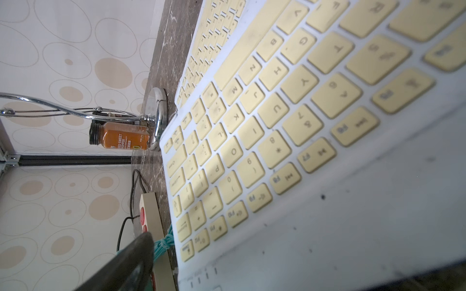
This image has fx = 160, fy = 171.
Question: gripper pushed 50 cm where it points... still short of the orange spice bottle? Return a boolean.
Answer: False

Question: gripper pushed 11 cm where it points... still short of the beige power strip? Return a boolean.
Answer: True

Question: gripper pushed 3 cm where it points... still short of the white keyboard at (329, 78)? Return a boolean.
Answer: False

Question: What's the sideways correction so the jaws line up with the orange spice bottle, in centimetres? Roughly is fine.
Answer: Left: 25 cm

Question: What is the lateral distance, with direction, from the gripper tips to the white keyboard at (329, 78), in centimetres? Roughly is fine.
Answer: Right: 4 cm

